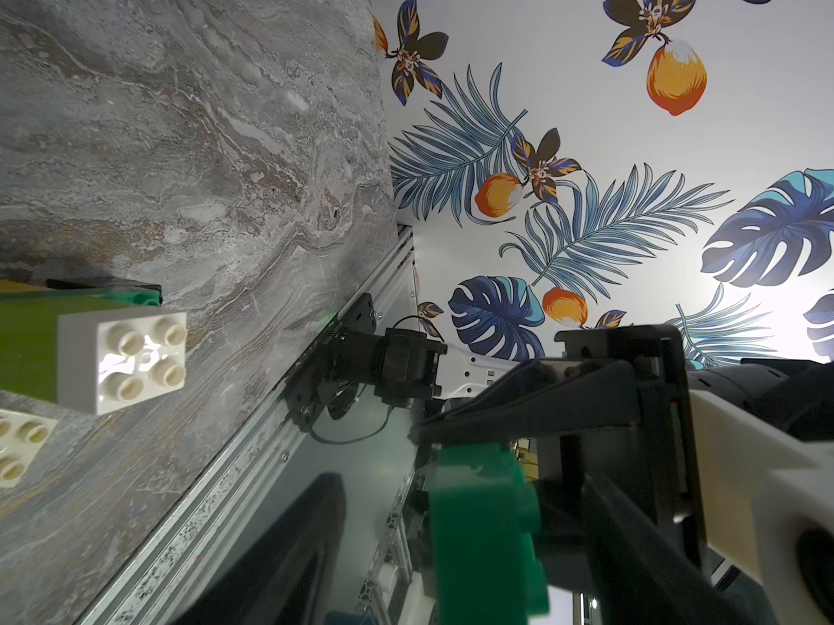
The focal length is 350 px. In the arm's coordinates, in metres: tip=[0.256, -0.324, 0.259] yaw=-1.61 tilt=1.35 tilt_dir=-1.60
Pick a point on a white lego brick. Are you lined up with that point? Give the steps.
White lego brick: at (120, 348)
Going straight down, the gripper lands at: (464, 494)
Gap right in the picture: about 0.016 m, after correcting for the viewing angle (in raw pixels, the point is left of the landing spot)
Gap up in the picture: about 0.015 m
Picture right, in the arm's axes = (cos(yaw), sin(yaw)) = (cos(-1.61), sin(-1.61)) = (-0.039, -0.999)
Picture up, in the arm's axes = (-sin(yaw), cos(yaw)) = (0.999, -0.039)
Move = gap right * picture right + gap up * picture up = 0.016 * (-0.039, -0.999) + 0.015 * (0.999, -0.039) = (0.014, -0.017) m
Target = tip + move = (0.256, -0.324) + (0.014, -0.017) = (0.270, -0.341) m
Length of the move = sqrt(0.014^2 + (-0.017)^2) = 0.022 m
Lined up (within 0.02 m)? 0.022 >= 0.02, so no
